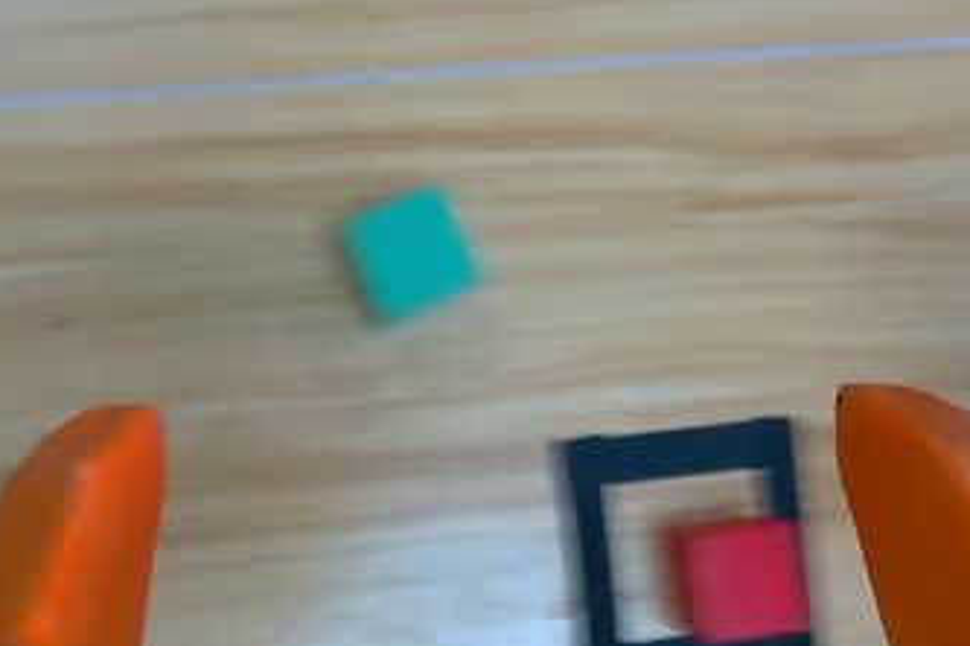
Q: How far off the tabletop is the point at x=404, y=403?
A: approximately 0 millimetres
